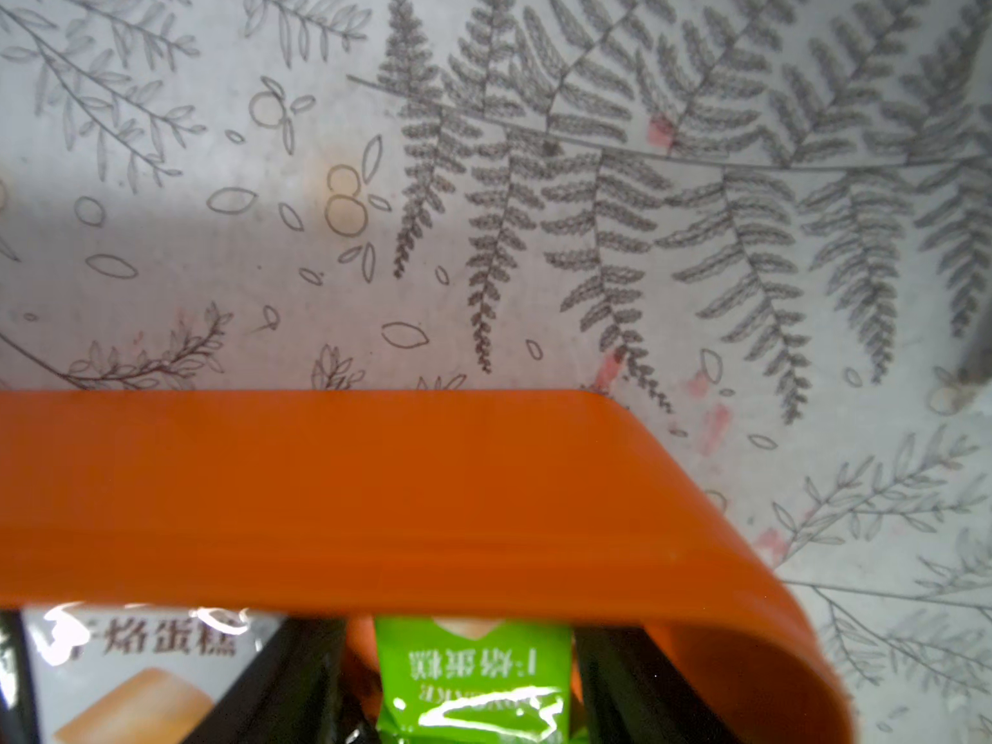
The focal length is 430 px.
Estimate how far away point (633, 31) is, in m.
0.08
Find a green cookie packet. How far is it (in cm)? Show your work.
Pixel: (475, 678)
Edges: (382, 680), (570, 680)
Size in the image = 570 - 382 = 188 px
Real size ≈ 4.2 cm
Depth = focal length · real size / size in the image = 430 · 4.2 / 188 = 9.6 cm
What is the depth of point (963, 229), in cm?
8.8
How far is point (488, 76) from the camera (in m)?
0.09
